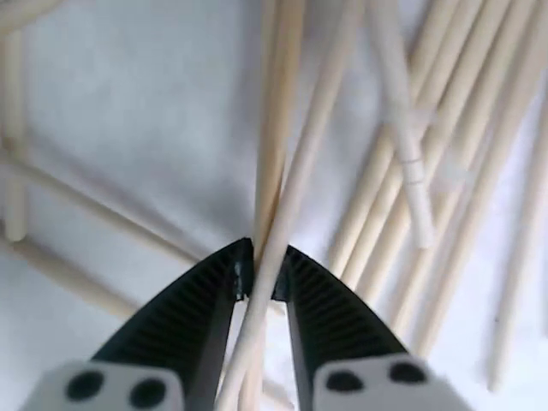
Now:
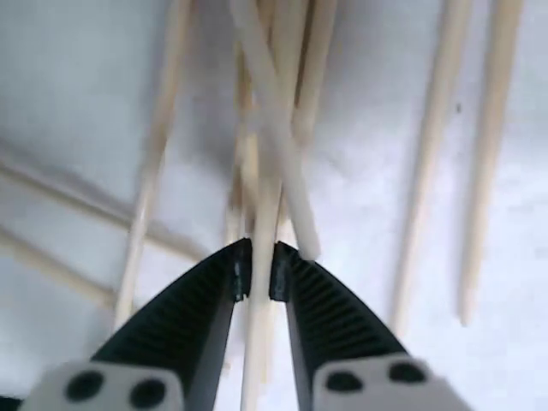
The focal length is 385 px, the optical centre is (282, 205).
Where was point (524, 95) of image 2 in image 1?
out of view
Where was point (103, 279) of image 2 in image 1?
hidden
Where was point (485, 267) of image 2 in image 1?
out of view
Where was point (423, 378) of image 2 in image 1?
on the gripper
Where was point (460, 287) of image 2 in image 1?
out of view
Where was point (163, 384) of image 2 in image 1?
on the gripper
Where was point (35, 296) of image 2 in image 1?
[70, 333]
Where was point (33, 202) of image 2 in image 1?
[79, 222]
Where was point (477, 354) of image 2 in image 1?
out of view
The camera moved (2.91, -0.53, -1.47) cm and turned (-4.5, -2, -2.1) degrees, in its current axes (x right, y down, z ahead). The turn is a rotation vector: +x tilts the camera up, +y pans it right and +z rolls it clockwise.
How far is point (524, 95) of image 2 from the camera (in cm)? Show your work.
Match in image 1: out of view, so can't triangulate
Estimated depth ≈ 11.4 cm
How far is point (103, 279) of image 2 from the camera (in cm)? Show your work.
Match in image 1: hidden, so can't triangulate
Estimated depth ≈ 15.3 cm
